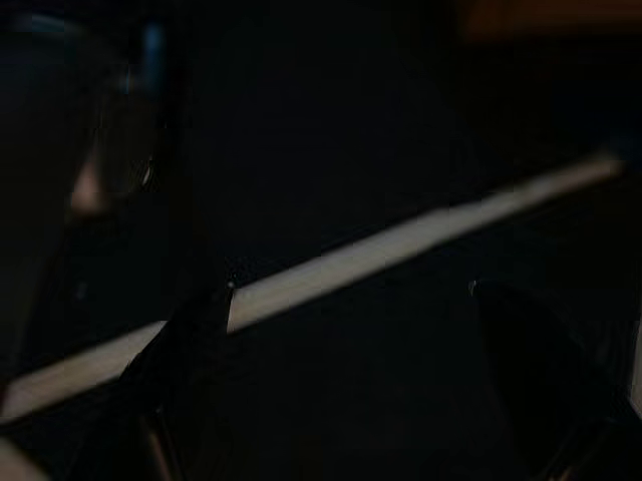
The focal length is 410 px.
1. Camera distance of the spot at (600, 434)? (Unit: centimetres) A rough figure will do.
6
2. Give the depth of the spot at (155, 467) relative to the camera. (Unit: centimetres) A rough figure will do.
6
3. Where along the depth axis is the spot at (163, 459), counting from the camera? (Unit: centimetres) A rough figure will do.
7
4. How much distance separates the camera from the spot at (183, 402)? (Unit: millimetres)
70
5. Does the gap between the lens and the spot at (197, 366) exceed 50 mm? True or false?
True
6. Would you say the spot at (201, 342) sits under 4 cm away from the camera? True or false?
False
